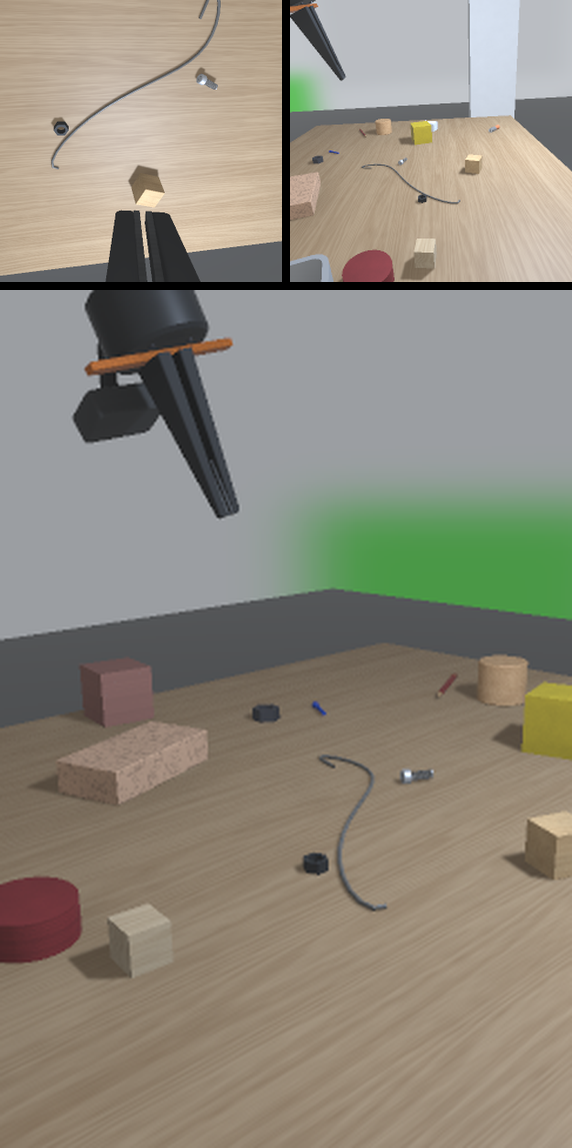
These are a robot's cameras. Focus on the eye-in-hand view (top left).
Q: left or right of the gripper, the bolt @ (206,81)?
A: right
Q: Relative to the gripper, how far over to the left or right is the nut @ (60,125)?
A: left 8.2 centimeters
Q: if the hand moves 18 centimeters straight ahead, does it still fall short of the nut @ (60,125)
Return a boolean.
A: true
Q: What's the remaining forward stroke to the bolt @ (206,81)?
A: ~25.3 centimeters
